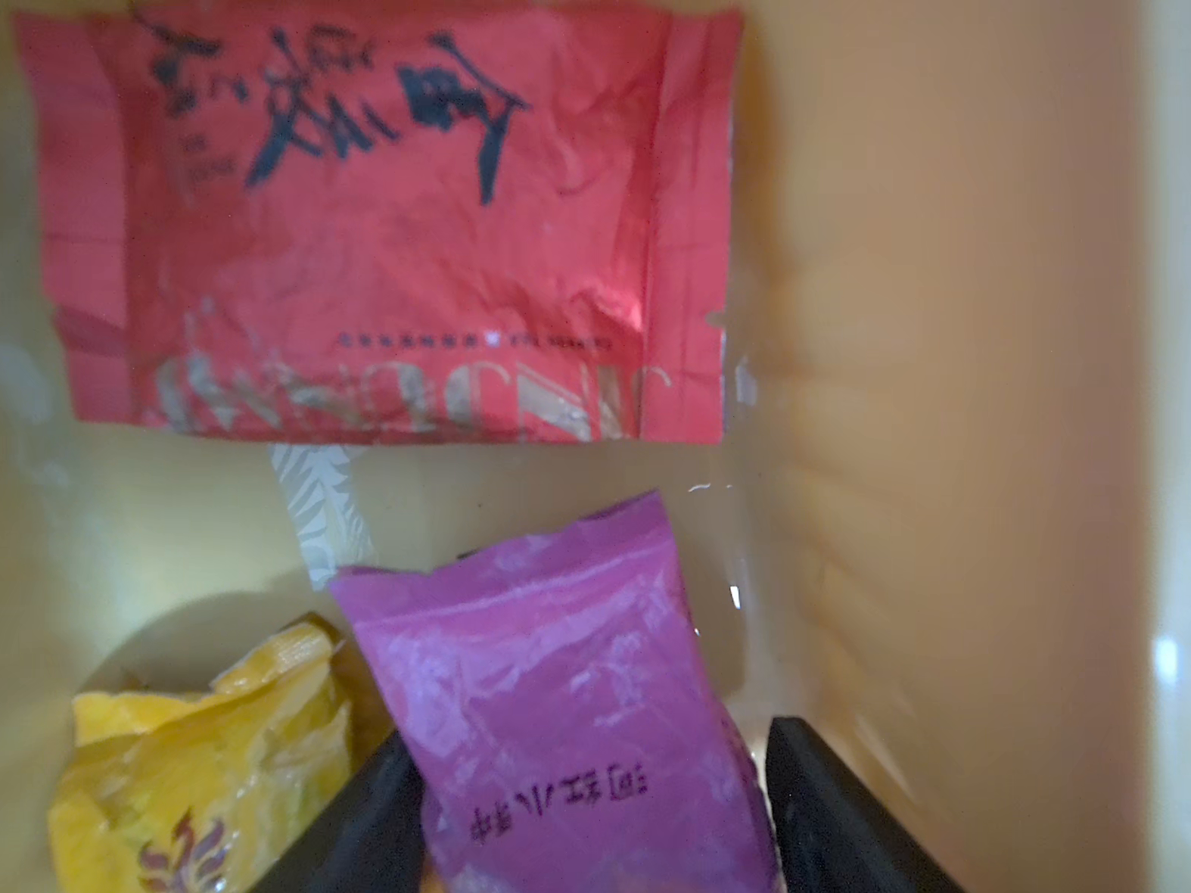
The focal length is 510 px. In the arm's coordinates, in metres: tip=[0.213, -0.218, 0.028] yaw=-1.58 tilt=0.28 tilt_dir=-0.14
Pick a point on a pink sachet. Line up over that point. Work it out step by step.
Pink sachet: at (593, 799)
Where the gripper would land: (598, 740)
Gap right in the image ≈ -0.001 m
Gap up in the image ≈ 0.006 m, after correcting for the viewing angle (in raw pixels, the point is below the landing spot)
Image right, in the arm's axes = (cos(yaw), sin(yaw)) = (cos(-1.58), sin(-1.58)) = (-0.009, -1.000)
Image up, in the arm's axes = (-sin(yaw), cos(yaw)) = (1.000, -0.009)
Move = gap right × image right + gap up × image up = -0.001 × (-0.009, -1.000) + 0.006 × (1.000, -0.009) = (0.006, 0.001) m
Target = tip + move = (0.213, -0.218) + (0.006, 0.001) = (0.219, -0.217) m
Distance to move = √(0.006² + 0.001²) = 0.006 m
Lined up already (within 0.02 m)? 0.006 < 0.02, so yes
